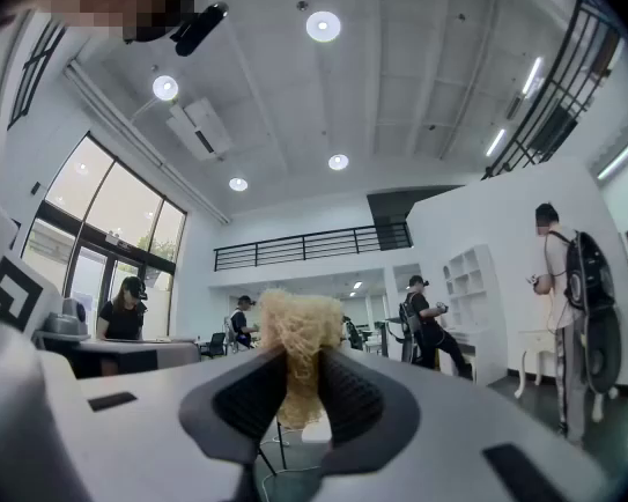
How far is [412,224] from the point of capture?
14.317 ft

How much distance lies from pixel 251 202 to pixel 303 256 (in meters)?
2.72

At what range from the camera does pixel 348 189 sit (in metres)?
5.34

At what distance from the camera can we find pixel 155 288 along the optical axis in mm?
3275

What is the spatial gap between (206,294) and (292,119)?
5.54 metres

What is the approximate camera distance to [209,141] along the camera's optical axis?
10.873 feet

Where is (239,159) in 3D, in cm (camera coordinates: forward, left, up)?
(474.7, 222.8, 283.8)

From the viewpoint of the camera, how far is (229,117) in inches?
140.37

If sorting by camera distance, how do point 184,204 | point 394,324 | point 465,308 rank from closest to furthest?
point 465,308 < point 394,324 < point 184,204

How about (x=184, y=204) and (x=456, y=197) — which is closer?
(x=456, y=197)

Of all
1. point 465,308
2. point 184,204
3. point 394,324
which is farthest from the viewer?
point 184,204

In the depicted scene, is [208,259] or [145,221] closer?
[145,221]

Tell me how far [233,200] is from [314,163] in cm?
315.8

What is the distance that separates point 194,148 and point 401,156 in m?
6.38

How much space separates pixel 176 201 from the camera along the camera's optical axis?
4043 millimetres

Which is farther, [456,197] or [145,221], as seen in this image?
[145,221]

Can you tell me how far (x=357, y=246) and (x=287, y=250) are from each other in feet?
6.63

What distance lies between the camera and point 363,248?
15.822 feet

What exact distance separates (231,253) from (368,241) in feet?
13.90

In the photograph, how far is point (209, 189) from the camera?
497.3 cm

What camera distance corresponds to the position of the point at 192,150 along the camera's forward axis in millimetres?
3435

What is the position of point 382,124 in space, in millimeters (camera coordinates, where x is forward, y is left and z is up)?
(4352, -2017, 3712)

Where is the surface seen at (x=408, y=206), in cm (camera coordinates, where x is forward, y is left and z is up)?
(521.3, -305.7, 145.0)
